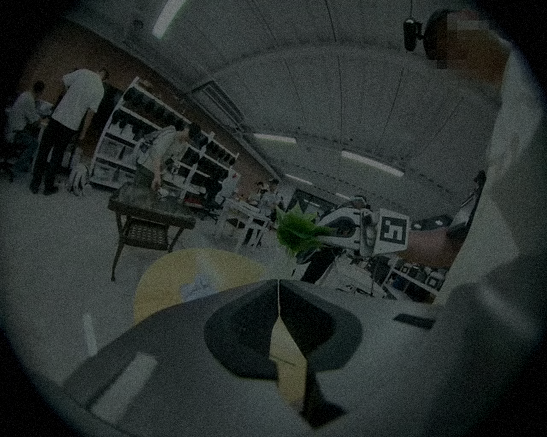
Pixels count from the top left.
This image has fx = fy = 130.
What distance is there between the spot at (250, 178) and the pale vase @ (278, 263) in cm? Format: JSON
{"result_cm": 500}
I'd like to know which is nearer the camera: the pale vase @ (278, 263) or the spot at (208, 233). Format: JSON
{"result": "pale vase @ (278, 263)"}
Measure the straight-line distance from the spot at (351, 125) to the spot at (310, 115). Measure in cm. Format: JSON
{"result_cm": 78}
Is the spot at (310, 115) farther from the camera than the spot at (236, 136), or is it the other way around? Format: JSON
{"result": "spot at (236, 136)"}
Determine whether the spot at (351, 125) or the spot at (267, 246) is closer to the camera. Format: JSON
{"result": "spot at (351, 125)"}
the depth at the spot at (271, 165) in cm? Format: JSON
{"result_cm": 490}
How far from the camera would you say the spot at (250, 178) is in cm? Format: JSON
{"result_cm": 493}
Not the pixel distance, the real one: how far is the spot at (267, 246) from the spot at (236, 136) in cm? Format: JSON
{"result_cm": 342}
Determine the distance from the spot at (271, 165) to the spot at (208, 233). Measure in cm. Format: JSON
{"result_cm": 367}
